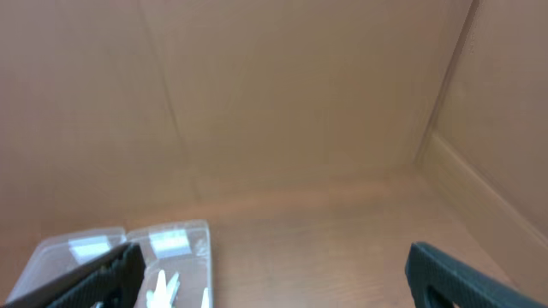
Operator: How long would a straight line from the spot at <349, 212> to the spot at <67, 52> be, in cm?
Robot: Roughly 72.3 cm.
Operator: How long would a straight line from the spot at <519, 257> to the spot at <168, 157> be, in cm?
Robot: Roughly 80.5 cm.
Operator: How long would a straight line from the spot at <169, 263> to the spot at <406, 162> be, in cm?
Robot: Roughly 72.1 cm.
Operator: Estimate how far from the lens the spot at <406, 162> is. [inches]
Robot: About 33.4 in.
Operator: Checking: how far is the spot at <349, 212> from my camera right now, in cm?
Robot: Maybe 74.6 cm.
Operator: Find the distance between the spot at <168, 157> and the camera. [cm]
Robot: 69.6 cm.
